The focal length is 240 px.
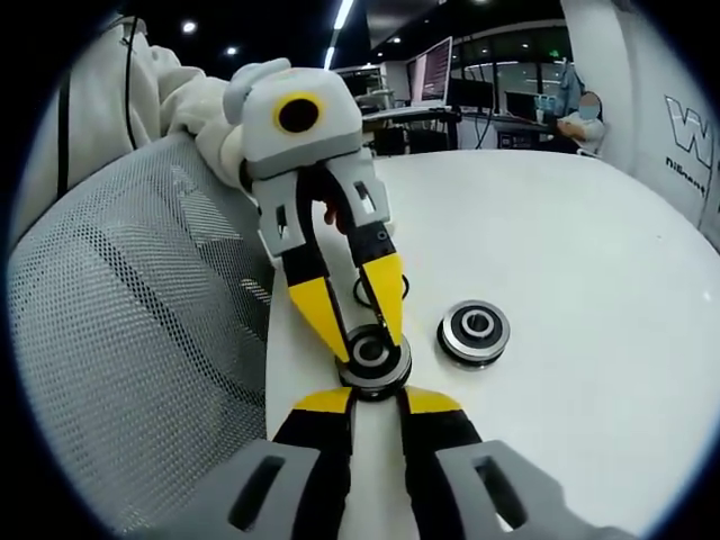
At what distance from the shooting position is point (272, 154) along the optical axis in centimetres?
12.4

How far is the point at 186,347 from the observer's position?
0.12 meters

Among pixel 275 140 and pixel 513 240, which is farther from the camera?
pixel 513 240

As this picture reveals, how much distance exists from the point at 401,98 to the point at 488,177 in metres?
4.98

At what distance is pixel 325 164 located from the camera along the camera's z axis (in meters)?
0.15

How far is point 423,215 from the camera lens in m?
0.27

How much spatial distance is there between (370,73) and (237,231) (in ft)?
17.43

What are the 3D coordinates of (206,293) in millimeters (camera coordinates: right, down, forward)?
(-135, 14, 163)

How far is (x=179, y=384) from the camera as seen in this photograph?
0.342 feet

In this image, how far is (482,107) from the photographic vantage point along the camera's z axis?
196.7cm

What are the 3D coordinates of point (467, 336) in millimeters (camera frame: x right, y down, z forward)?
(54, 34, 122)

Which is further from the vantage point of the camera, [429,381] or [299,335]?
[299,335]

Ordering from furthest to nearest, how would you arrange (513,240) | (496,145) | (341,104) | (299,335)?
(496,145), (513,240), (299,335), (341,104)

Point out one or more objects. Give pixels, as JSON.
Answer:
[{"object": "wall", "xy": [658, 57]}]

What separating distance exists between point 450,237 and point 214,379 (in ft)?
0.80

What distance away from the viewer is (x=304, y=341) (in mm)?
159

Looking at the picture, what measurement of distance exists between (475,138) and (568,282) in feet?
6.86

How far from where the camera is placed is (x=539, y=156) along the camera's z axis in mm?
489
